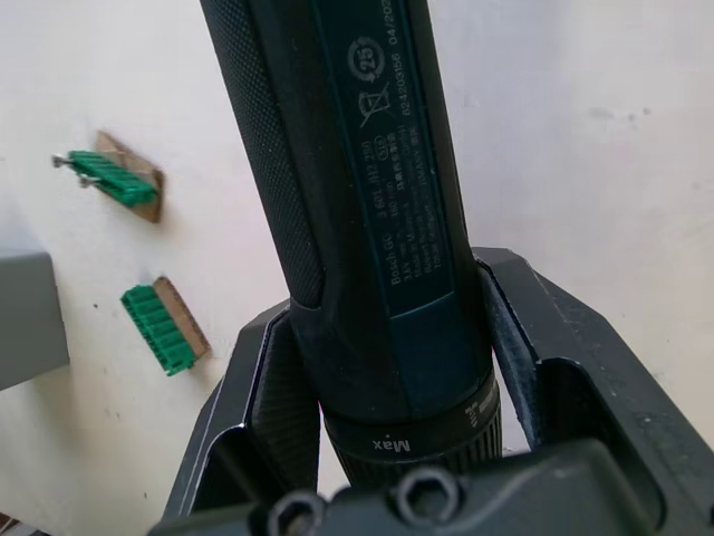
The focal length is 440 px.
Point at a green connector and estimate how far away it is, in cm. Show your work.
Position in the image: (145, 307)
Opposite edges: (132, 288), (184, 368)
Span in pixels = sqrt((184 - 132)**2 + (368 - 288)**2) = 95 px
Real span ~ 4.6 cm
Depth = focal length * real span / span in pixels = 440 * 4.6 / 95 = 21.3 cm
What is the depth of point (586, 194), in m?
0.13
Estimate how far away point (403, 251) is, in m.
0.07
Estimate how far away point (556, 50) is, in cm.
12.3
